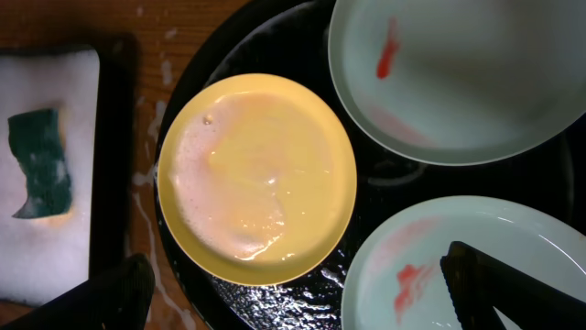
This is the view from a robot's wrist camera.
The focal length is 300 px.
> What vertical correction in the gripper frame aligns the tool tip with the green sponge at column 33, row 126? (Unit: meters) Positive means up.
-0.023
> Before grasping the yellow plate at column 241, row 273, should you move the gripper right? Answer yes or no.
No
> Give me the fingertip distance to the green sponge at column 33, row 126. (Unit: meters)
0.356
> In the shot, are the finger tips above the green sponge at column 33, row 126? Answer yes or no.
No
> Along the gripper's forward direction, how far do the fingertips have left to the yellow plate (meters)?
0.130
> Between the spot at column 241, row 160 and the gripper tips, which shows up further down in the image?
The gripper tips
